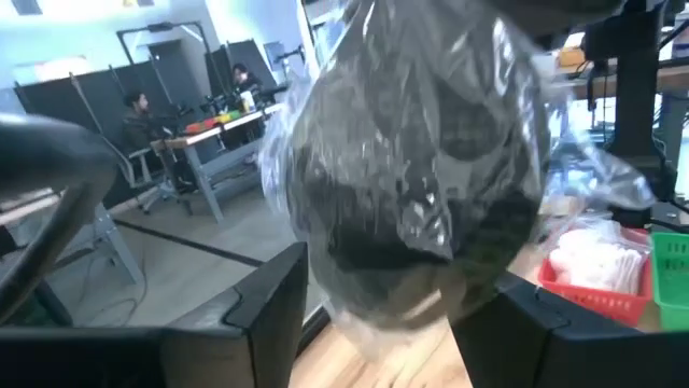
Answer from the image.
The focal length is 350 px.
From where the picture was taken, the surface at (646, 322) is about 0.4 m away.
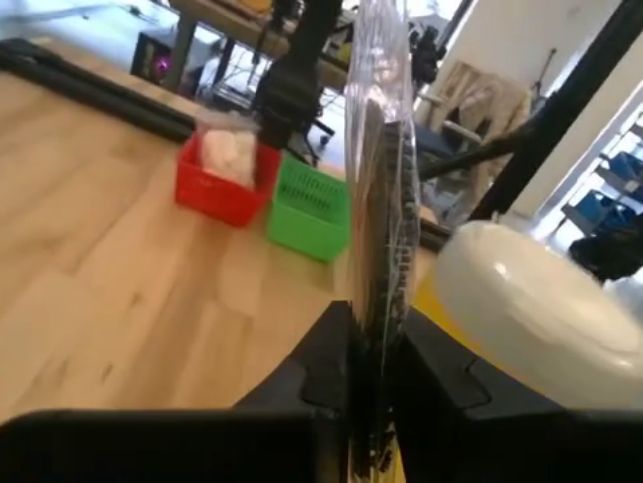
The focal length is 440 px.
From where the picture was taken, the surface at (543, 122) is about 0.6 m away.
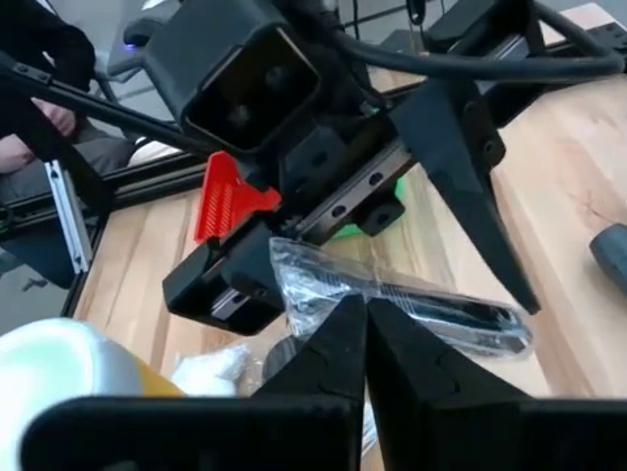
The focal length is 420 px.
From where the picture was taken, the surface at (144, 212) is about 0.6 m away.
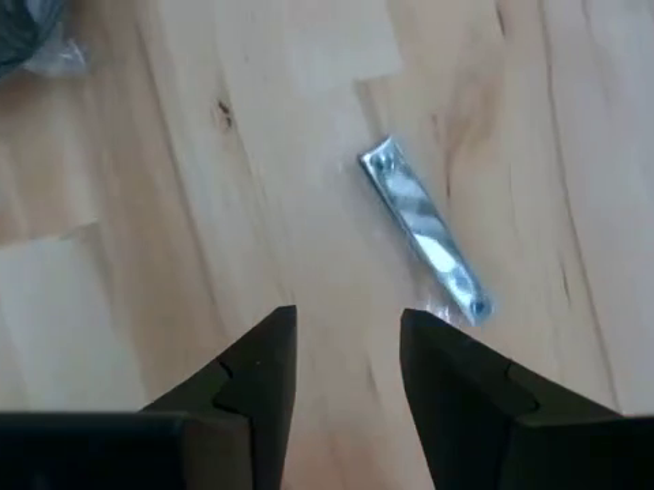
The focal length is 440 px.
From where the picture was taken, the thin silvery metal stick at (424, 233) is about 0.2 m away.
